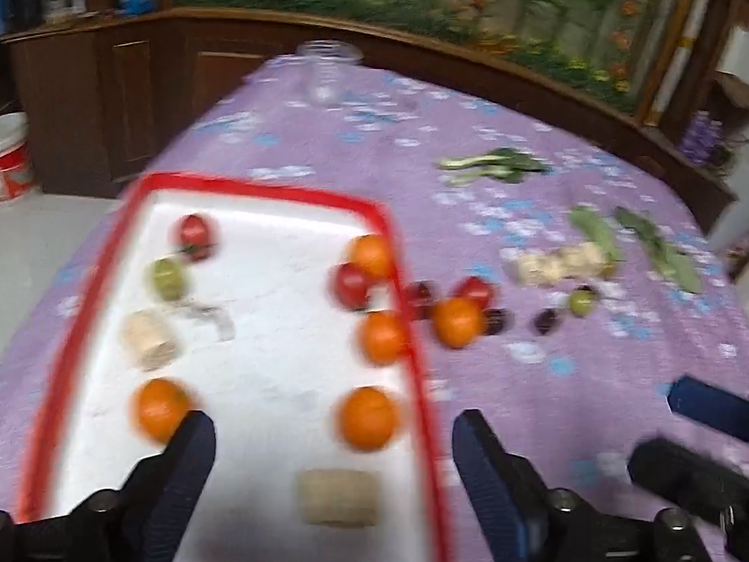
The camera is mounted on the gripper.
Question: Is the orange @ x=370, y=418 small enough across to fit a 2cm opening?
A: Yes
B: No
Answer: B: No

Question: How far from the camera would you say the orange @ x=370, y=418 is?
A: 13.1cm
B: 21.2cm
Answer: B: 21.2cm

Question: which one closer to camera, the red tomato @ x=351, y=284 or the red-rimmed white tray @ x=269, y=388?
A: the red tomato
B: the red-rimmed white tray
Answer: B: the red-rimmed white tray

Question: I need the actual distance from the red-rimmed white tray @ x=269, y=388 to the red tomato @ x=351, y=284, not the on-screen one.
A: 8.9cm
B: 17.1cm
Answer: A: 8.9cm

